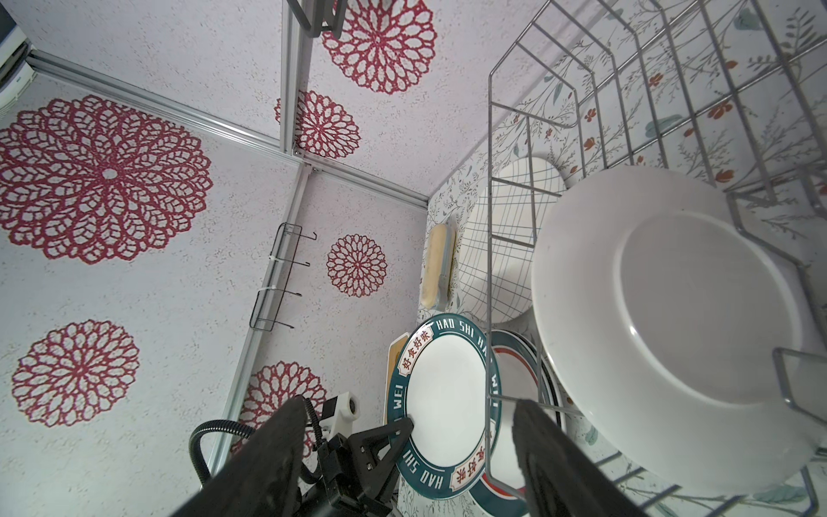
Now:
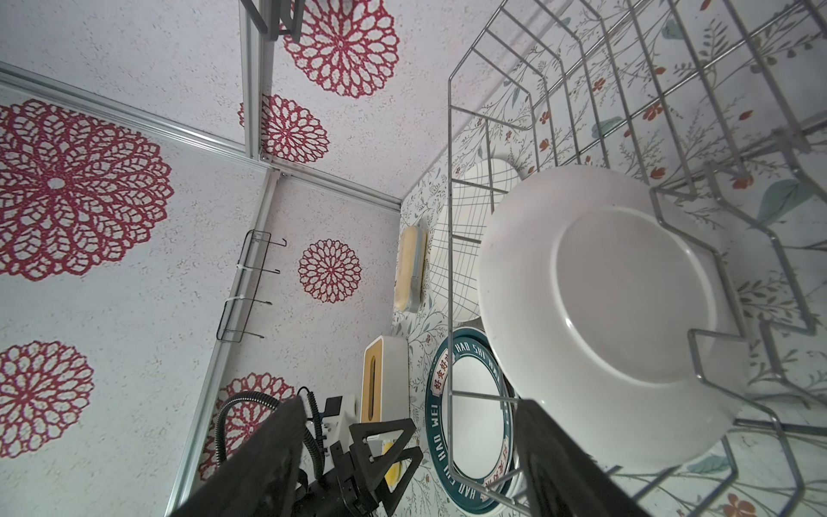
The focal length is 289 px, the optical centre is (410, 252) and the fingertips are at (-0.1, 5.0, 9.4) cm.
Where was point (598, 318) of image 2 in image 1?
[664, 328]
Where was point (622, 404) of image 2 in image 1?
[691, 423]
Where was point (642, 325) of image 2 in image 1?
[715, 340]
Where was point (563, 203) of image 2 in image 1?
[628, 207]
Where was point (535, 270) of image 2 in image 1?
[597, 276]
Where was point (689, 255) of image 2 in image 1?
[770, 267]
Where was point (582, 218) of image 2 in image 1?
[649, 223]
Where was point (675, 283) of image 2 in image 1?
[753, 296]
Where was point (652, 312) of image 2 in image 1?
[727, 326]
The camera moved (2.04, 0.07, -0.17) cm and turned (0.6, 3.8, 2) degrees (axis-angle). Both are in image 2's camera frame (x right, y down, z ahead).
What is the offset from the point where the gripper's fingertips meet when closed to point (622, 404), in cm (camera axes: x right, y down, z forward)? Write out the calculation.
In image 1: (691, 423)
Lens distortion: small
With the camera's turn undone = (691, 423) rotated by (-0.6, -3.8, -2) degrees = (663, 408)
Disparity in x = 663 - 622 = 41 px
Pixels from centre = 663 - 410 = 253 px
Depth = (focal length * move right - pixels from centre * move ahead) / disparity = (289 * 2.04 - 253 * (-0.17)) / 41 = (589.56 - (-43.01)) / 41 = 632.57 / 41 = 15.4 cm
Right of the camera: about 11.3 cm
Down from the camera: about 7.6 cm
From the fingertips = (right, down, depth) - fingertips = (11.3, 7.6, 15.4) - (-0.1, 5.0, 9.4) = (11.4, 2.6, 6.0) cm
Is that point where the fingertips would close? no
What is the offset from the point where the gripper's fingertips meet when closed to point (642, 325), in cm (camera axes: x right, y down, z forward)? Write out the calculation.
In image 1: (715, 340)
Lens distortion: small
With the camera's turn undone = (715, 340) rotated by (-0.6, -3.8, -2) degrees = (681, 328)
Disparity in x = 681 - 642 = 39 px
Pixels from centre = 681 - 410 = 271 px
Depth = (focal length * move right - pixels from centre * move ahead) / disparity = (289 * 2.04 - 271 * (-0.17)) / 39 = (589.56 - (-46.07)) / 39 = 635.63 / 39 = 16.3 cm
Right of the camera: about 13.1 cm
Down from the camera: about 3.9 cm
From the fingertips = (right, down, depth) - fingertips = (13.1, 3.9, 16.3) - (-0.1, 5.0, 9.4) = (13.2, -1.1, 6.9) cm
Is that point where the fingertips would close? no
